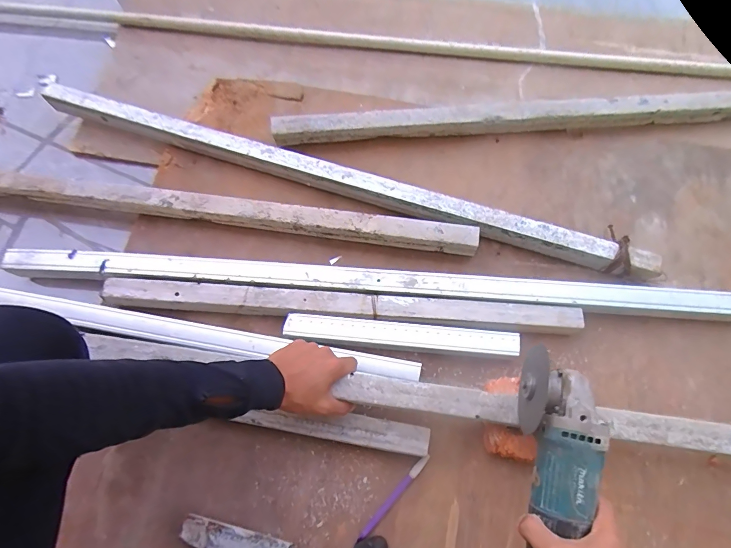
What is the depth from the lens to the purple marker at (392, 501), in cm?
51.3
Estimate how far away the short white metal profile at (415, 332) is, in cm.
54.7
